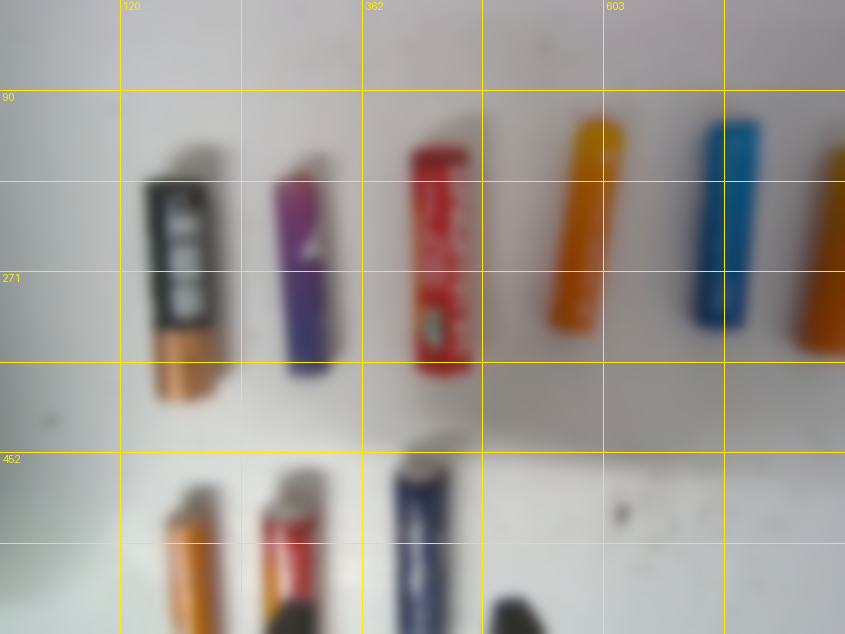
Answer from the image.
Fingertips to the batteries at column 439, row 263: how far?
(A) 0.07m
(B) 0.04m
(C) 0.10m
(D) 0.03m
(A)
